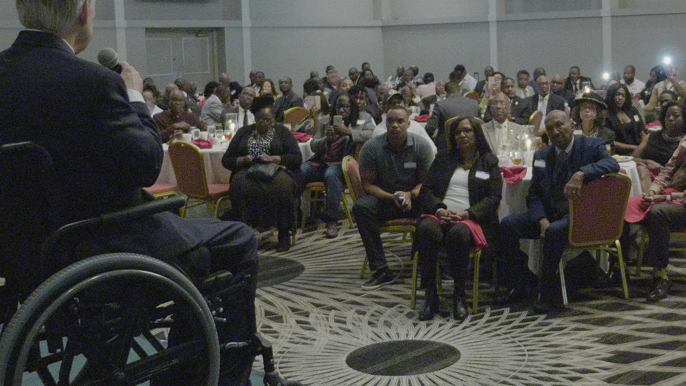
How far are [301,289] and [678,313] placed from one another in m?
2.42

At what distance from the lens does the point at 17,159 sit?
2566 mm

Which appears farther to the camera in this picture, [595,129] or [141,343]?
[595,129]

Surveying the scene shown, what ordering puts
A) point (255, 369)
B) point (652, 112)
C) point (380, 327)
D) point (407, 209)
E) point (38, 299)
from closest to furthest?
point (38, 299)
point (255, 369)
point (380, 327)
point (407, 209)
point (652, 112)

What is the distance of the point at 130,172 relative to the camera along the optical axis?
2653 mm

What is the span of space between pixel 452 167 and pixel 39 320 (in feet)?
12.6

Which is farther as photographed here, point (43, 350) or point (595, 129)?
point (595, 129)

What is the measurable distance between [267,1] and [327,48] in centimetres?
174

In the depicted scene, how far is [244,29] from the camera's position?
18.1 metres

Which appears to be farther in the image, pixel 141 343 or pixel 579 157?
pixel 579 157

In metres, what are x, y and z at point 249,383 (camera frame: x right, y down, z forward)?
(-0.31, 0.64, 3.32)

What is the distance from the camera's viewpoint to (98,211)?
2.68 m

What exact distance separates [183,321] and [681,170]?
4303 mm

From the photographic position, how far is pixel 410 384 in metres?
4.31

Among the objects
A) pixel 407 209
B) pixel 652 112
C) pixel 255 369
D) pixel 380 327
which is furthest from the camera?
pixel 652 112

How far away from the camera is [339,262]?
7.09m

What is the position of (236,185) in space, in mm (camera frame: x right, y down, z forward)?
(-846, -63, 7801)

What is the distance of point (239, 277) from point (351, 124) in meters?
6.25

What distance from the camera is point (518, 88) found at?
14.6 meters

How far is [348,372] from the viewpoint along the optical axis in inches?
178

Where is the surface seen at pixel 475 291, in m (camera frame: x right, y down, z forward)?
(0.78, 0.58, 5.52)

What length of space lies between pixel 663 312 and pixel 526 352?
3.41 feet

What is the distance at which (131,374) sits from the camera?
270 centimetres
